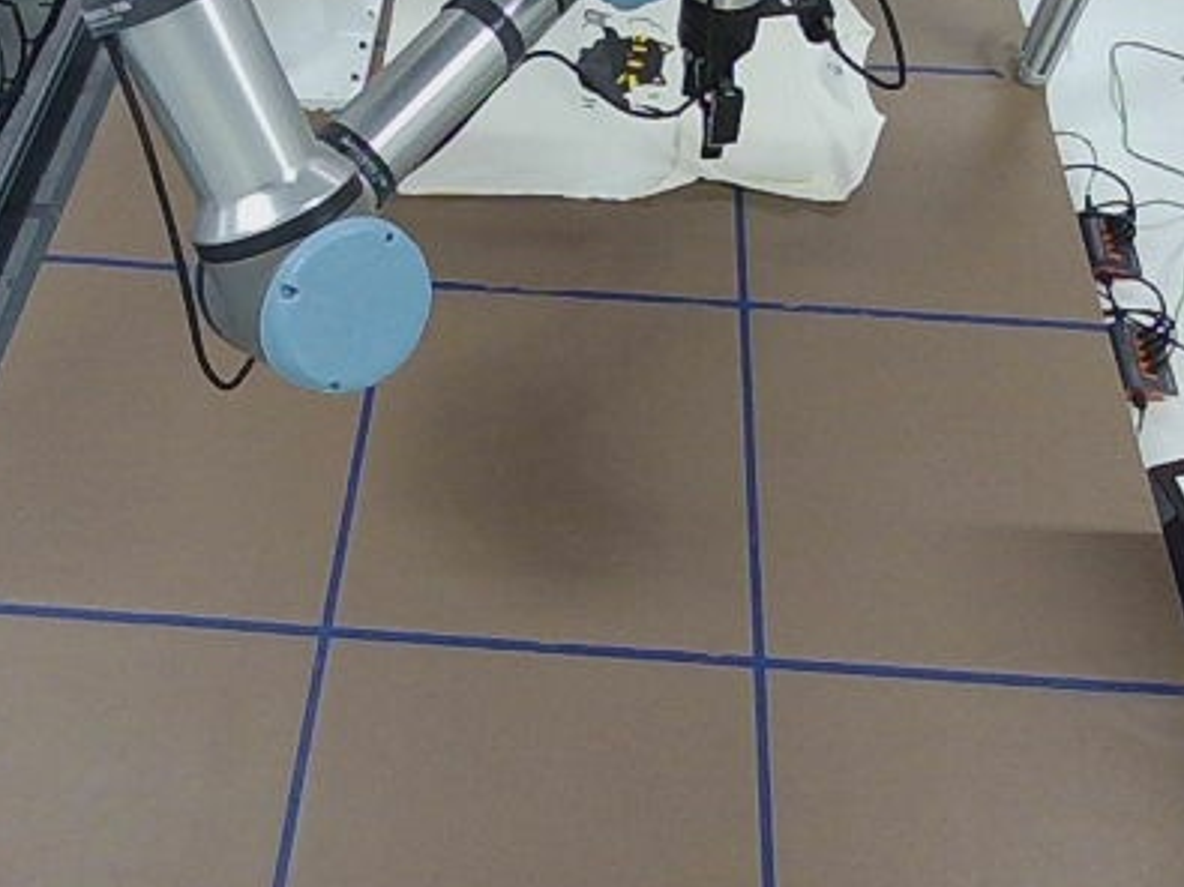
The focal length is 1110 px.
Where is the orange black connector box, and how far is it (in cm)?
(1113, 247), 137.7 cm
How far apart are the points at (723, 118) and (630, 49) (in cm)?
47.6
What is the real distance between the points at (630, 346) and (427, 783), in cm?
49.0
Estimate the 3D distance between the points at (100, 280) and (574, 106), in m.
0.606
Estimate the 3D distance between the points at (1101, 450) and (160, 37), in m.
0.980
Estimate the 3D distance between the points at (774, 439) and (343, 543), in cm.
44.7
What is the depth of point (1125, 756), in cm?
95.9
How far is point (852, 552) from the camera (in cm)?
106.7
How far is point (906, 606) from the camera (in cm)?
103.7
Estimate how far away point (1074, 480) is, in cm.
111.4
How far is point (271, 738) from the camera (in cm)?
96.8
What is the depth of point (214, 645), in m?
1.012
